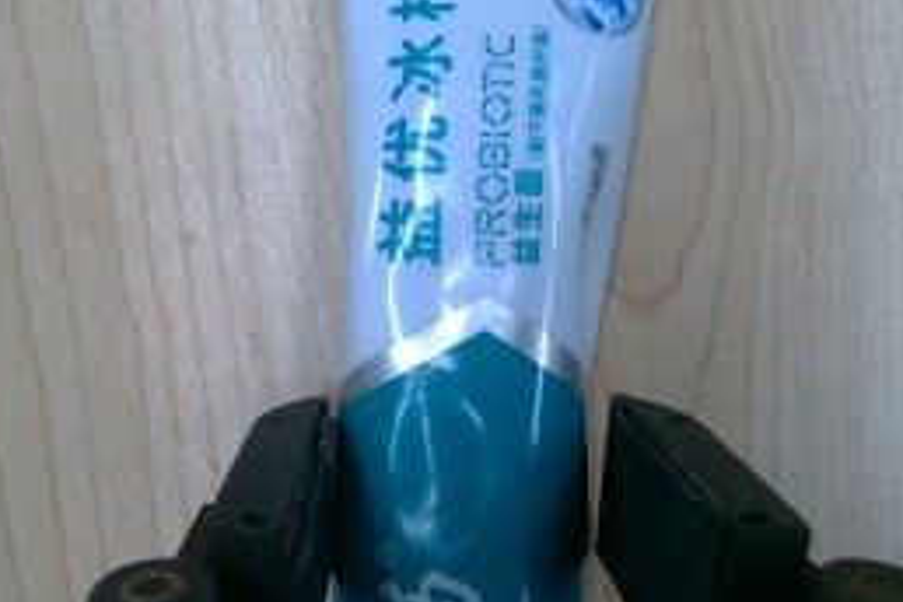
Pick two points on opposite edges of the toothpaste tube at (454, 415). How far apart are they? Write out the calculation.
Real size ≈ 2.7 cm
Opposite edges: (337, 413), (586, 418)
Apparent size = sqrt((586 - 337)^2 + (418 - 413)^2) = 249 px
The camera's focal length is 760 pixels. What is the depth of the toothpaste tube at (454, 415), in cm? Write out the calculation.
Depth = focal length * real size / apparent size = 760 * 2.7 / 249 = 8.2 cm
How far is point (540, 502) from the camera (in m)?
0.082
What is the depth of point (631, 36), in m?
0.083
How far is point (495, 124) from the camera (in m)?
0.079
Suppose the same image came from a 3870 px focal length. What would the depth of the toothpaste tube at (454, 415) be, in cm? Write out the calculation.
Depth = focal length * real size / apparent size = 3870 * 2.7 / 249 = 42.0 cm
